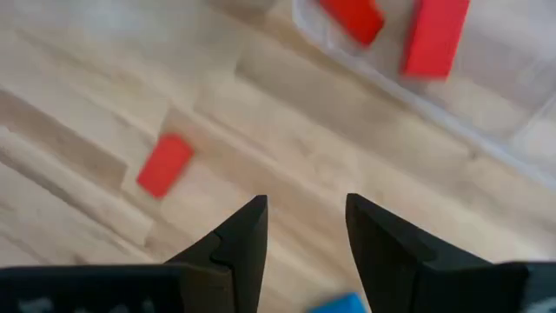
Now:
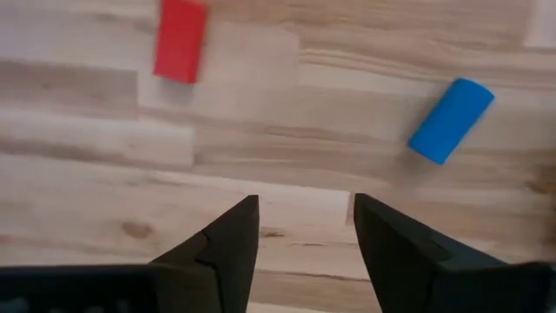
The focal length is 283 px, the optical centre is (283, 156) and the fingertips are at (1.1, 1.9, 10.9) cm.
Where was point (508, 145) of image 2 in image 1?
out of view
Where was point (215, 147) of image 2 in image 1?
[163, 243]
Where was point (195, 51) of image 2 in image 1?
[173, 175]
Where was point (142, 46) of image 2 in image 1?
[139, 152]
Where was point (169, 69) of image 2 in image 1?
[148, 184]
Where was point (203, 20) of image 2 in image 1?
[188, 158]
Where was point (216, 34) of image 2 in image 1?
[193, 172]
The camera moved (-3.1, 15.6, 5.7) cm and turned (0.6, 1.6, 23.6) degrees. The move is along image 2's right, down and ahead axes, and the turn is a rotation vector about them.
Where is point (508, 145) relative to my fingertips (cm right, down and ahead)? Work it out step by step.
Match in image 1: out of view, so can't triangulate
Estimated depth ≈ 22.9 cm
Right of the camera ≈ 18.5 cm
Down from the camera ≈ -0.9 cm
Offset = (right, down, depth) − fingertips = (18.5, -0.9, 22.9) − (1.1, 1.9, 10.9) = (17.4, -2.8, 12.0) cm
Between the fingers? no
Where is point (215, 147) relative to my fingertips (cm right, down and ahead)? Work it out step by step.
Match in image 1: (163, 243)
Lens distortion: small
With the camera's turn undone = (163, 243) rotated by (-0.6, -1.6, -23.6) degrees = (200, 290)
Disparity in y = 290 − 147 = 143 px
Pixels from centre = 290 − 156 = 134 px
Depth = (focal length × move down − pixels from centre × move ahead) / disparity = (283 × 15.6 − 134 × 5.7) / 143 = (4414.8 − 763.8) / 143 = 3651 / 143 = 25.5 cm
Right of the camera = (x − centre x) × depth / focal length = (215 − 283) × 25.5 / 283 = -6.1 cm
Down from the camera = (y − centre y) × depth / focal length = (147 − 156) × 25.5 / 283 = -0.8 cm
Offset = (right, down, depth) − fingertips = (-6.1, -0.8, 25.5) − (1.1, 1.9, 10.9) = (-7.2, -2.7, 14.6) cm
Between the fingers? no
